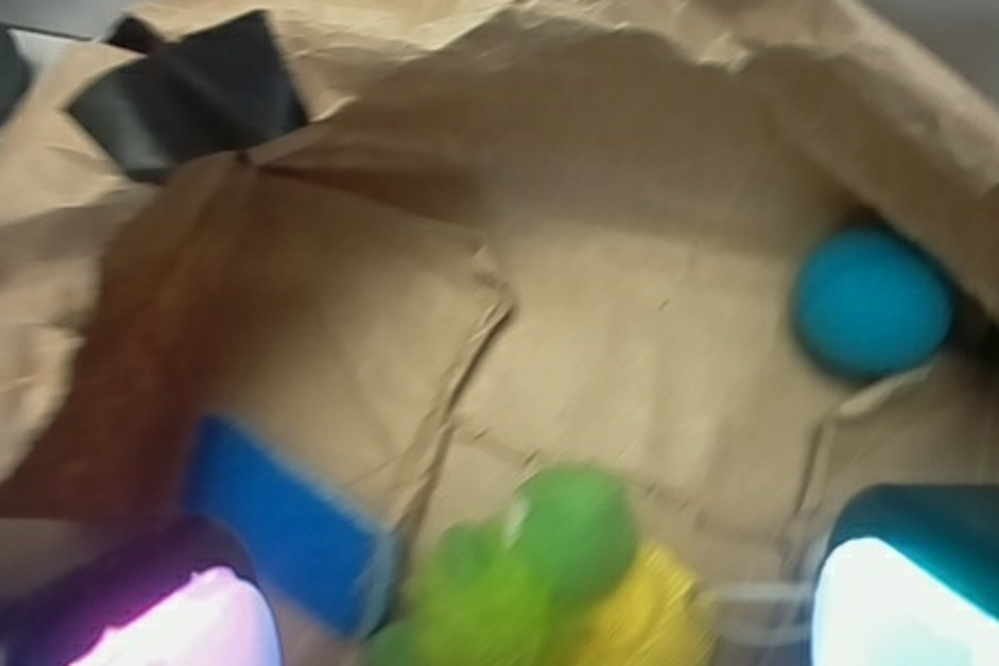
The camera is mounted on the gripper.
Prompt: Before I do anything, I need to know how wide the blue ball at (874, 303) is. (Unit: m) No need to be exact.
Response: I'd put it at 0.04 metres.

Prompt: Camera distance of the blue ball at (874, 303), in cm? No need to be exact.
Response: Approximately 18 centimetres.

